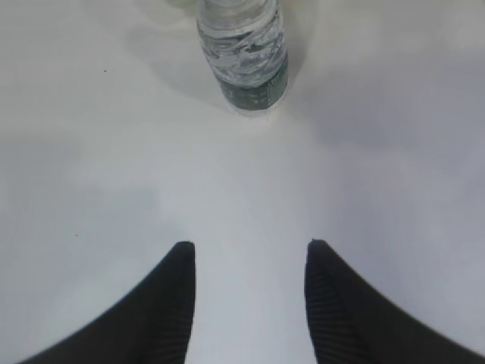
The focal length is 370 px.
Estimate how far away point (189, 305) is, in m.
0.109
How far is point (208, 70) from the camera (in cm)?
36.2
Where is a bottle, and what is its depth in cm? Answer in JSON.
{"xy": [241, 36], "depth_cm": 21.8}
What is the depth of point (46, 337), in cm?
33.8
